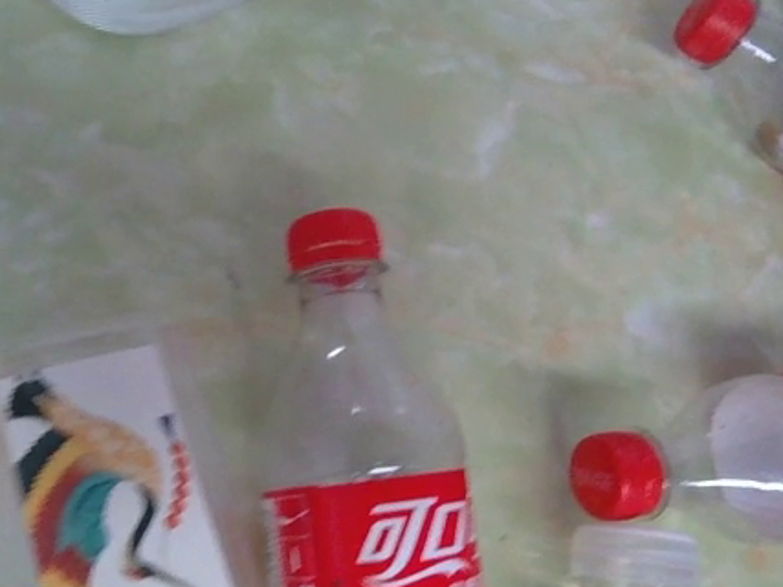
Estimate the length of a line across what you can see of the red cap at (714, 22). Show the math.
True span ≈ 2.7 cm
Opposite edges: (690, 2), (738, 41)
Apparent span = √((738 - 690)² + (41 - 2)²) = 62 px
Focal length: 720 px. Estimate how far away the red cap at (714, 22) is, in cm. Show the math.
Distance = focal length × true span / apparent span = 720 × 2.7 / 62 = 31.4 cm
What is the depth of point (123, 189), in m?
0.246
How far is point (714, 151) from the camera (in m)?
0.334
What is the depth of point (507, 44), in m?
0.310
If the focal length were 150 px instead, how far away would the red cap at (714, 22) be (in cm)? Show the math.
Distance = focal length × true span / apparent span = 150 × 2.7 / 62 = 6.5 cm
